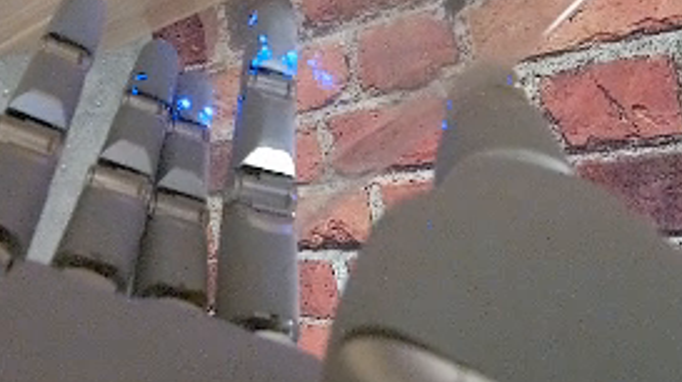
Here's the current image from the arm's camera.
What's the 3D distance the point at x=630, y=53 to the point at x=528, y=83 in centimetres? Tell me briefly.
About 6.7 cm apart.
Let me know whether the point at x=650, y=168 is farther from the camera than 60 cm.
No
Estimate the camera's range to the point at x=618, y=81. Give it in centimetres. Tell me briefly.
The depth is 44.4 cm.
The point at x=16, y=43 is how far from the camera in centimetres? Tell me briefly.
Close to 50.3 cm.
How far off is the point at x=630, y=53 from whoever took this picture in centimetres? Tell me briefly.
43.8 cm or so.
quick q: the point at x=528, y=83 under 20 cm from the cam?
No
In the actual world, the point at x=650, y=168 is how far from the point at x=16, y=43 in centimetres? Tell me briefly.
Close to 55.6 cm.
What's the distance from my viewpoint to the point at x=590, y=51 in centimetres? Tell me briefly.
Maybe 44.7 cm.
